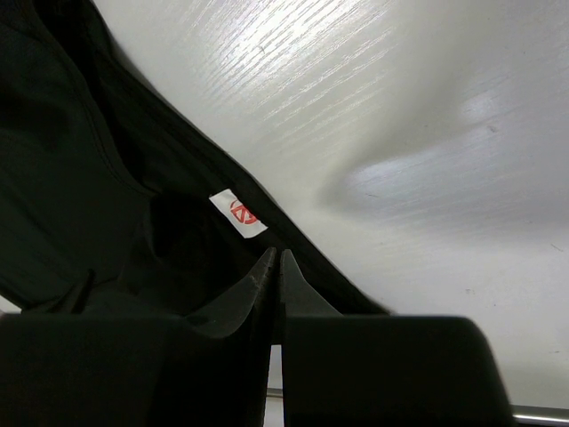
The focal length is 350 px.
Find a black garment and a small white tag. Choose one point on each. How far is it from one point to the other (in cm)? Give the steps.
Black garment: at (92, 146), depth ~ 19.3 cm
Small white tag: at (226, 202), depth ~ 18.4 cm
Offset in the image plane ~ 8.3 cm
Depth offset = 19.3 - 18.4 = 0.9 cm
Total distance = sqrt(offset in the image plane**2 + depth offset**2) = sqrt(8.3**2 + 0.9**2) = 8.3 cm
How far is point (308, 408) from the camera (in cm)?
2.9
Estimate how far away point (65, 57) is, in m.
0.154
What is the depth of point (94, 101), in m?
0.169
